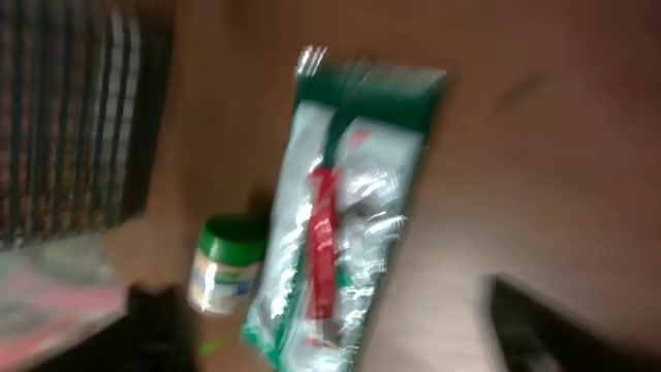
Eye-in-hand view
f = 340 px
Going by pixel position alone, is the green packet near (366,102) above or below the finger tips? above
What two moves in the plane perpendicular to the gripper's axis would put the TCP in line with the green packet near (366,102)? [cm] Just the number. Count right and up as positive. (3, 2)
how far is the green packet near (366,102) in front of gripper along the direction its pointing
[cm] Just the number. 19
